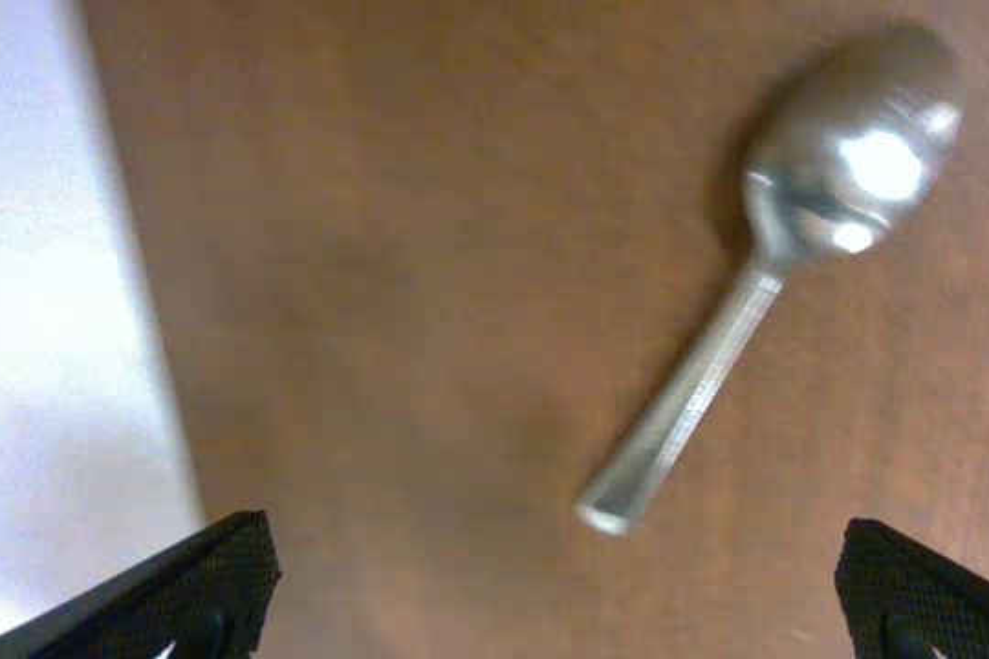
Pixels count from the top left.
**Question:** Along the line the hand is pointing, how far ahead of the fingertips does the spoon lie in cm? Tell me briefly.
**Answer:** Looks like 9.7 centimetres.

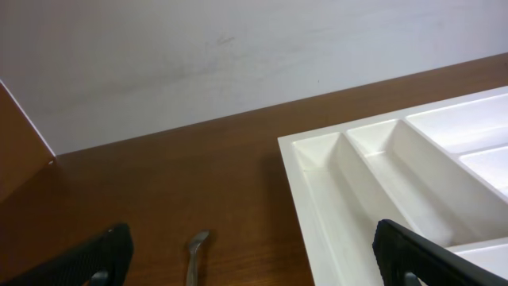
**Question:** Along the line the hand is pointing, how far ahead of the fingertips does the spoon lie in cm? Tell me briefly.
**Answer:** Looks like 16.7 centimetres.

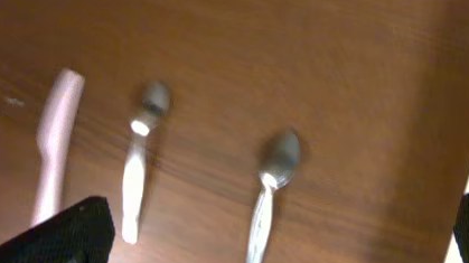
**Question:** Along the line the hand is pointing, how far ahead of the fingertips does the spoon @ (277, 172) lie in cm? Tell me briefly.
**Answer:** Looks like 15.8 centimetres.

